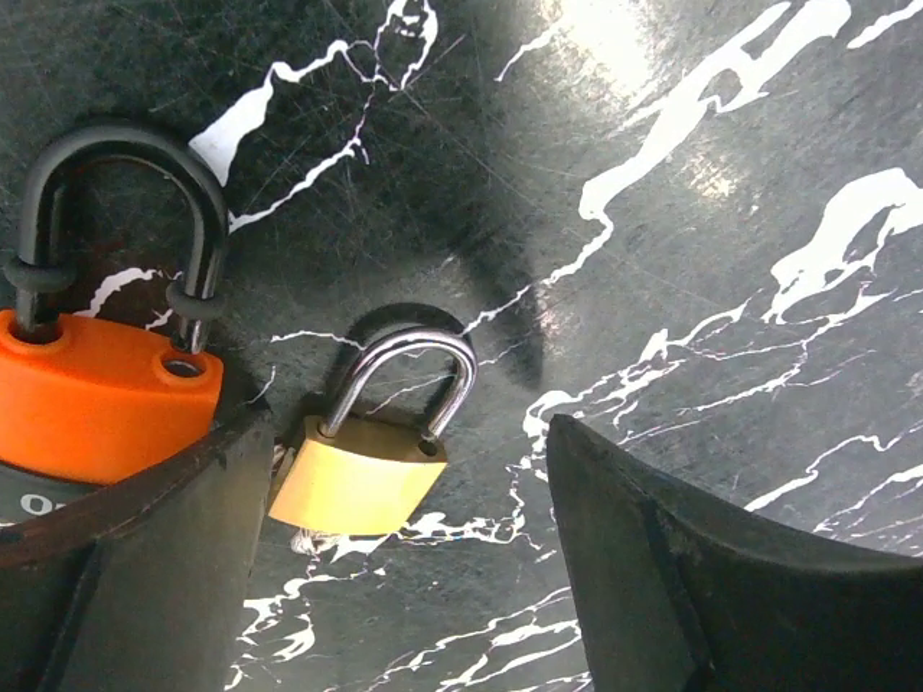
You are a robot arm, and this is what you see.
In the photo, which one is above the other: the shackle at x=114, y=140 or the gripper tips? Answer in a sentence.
The shackle at x=114, y=140 appears above the gripper tips in the photo.
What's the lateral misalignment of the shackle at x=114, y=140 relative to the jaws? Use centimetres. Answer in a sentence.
The TCP must translate sideways to align with the shackle at x=114, y=140, by 4cm left.
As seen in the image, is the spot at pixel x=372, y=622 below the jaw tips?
Yes.
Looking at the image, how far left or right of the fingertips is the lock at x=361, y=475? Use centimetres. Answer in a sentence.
To line the gripper up with the lock at x=361, y=475, it needs to move 1cm left.
